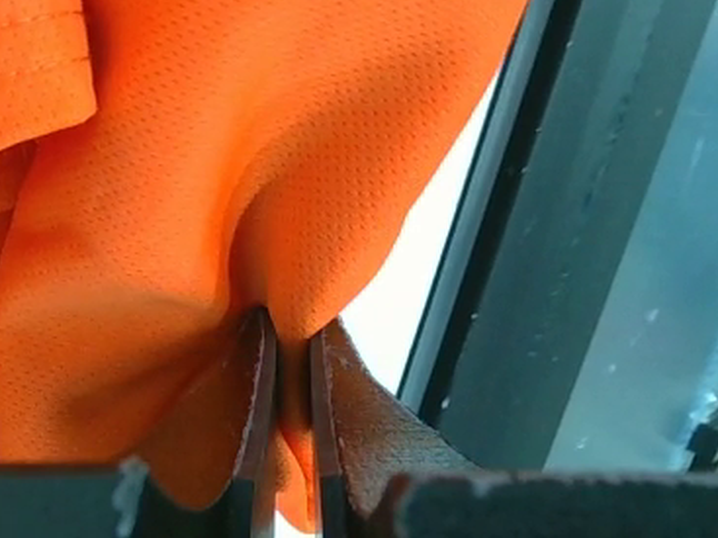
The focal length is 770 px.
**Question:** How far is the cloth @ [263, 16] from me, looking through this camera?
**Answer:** 106 mm

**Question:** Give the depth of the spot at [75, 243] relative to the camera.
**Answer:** 114 mm

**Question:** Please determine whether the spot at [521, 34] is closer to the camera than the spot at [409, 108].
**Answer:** No

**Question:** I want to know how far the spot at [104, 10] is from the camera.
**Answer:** 106 mm

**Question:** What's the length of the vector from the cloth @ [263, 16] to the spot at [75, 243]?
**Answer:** 44 mm

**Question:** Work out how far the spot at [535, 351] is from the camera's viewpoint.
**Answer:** 354 mm

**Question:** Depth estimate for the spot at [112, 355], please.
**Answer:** 129 mm

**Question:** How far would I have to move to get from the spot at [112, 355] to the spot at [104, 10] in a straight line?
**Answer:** 56 mm

